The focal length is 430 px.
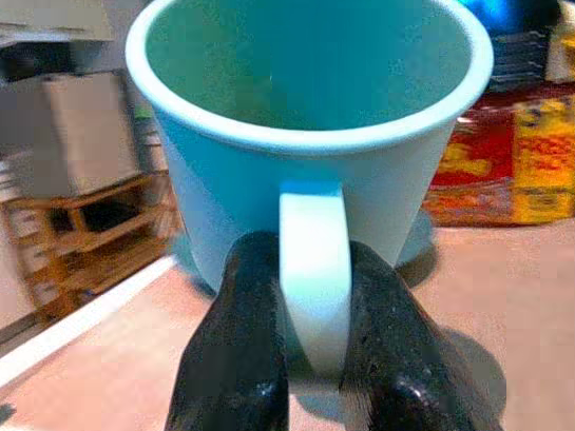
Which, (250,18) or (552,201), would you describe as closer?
(250,18)

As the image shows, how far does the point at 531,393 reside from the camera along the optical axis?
0.201 m

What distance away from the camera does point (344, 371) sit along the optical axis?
7.4 cm

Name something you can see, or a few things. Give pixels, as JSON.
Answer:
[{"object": "light blue mug", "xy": [306, 133]}]

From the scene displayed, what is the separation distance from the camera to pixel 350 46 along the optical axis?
0.130 m

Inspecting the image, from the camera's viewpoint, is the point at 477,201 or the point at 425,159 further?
the point at 477,201

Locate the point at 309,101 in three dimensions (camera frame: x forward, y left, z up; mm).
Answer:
(151, -8, 40)

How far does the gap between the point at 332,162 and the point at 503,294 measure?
0.263 m

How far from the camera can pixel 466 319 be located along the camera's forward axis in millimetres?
265

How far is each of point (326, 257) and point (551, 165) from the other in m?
0.373

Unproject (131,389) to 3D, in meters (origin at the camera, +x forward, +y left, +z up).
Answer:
(0.234, 0.087, -0.097)

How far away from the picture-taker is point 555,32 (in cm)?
48.5

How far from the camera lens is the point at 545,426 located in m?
0.182

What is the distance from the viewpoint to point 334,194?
0.079 metres

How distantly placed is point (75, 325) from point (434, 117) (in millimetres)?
319

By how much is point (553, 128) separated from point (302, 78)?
1.021 feet

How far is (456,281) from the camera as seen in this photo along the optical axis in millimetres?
314

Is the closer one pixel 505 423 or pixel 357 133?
pixel 357 133
